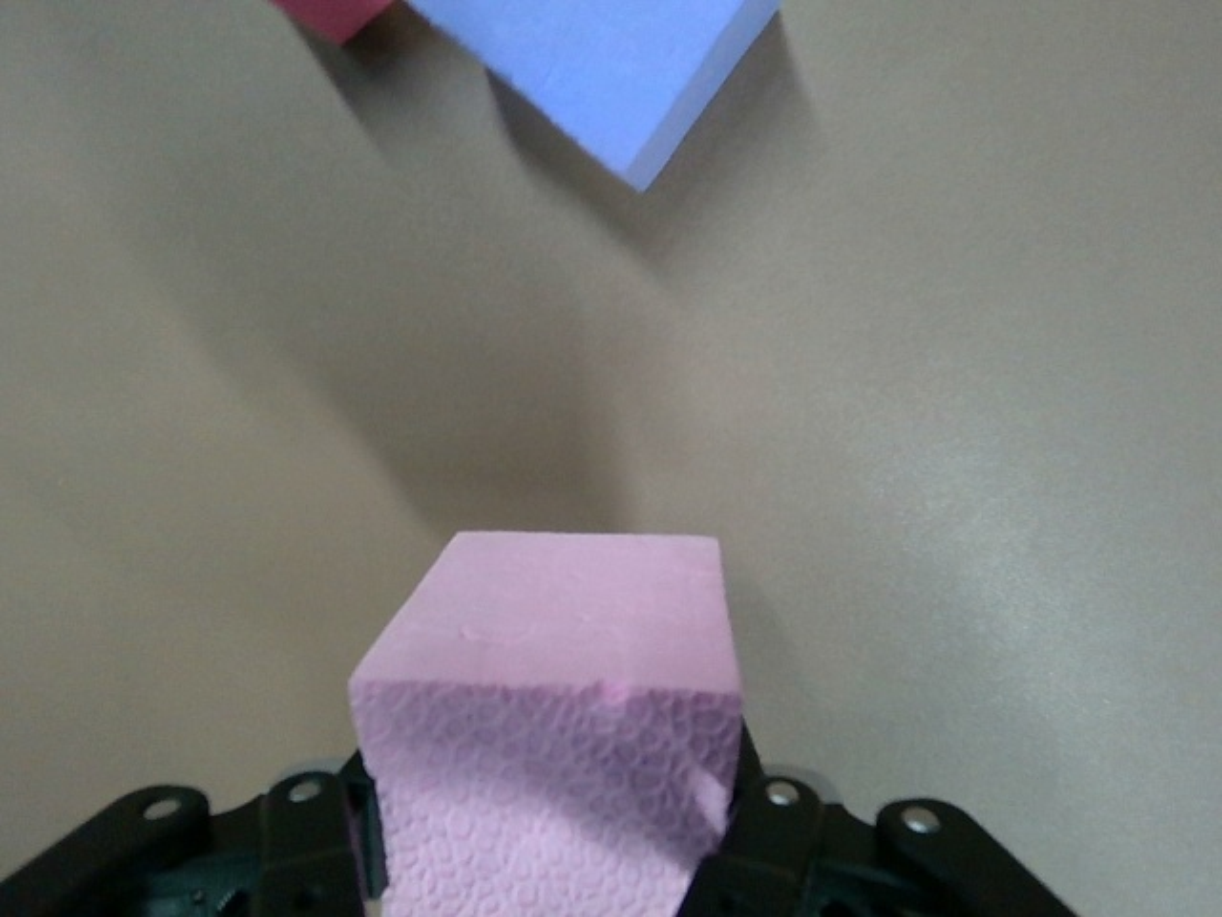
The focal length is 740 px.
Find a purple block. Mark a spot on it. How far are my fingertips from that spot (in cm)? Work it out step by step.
Where the fingertips would meet: at (570, 746), depth: about 16.4 cm
Purple block: at (548, 698), depth: about 11.1 cm
Ahead = object depth - fingertip depth = 11.1 - 16.4 = -5.3 cm
Right of the fingertips: about 0.0 cm
Down from the fingertips: about -2.8 cm
Total distance = sqrt(ahead^2 + right^2 + down^2) = sqrt((-5.3)^2 + 0.0^2 + (-2.8)^2) = 6.0 cm
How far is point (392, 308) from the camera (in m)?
0.232
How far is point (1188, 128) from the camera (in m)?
0.194
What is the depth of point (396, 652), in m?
0.121
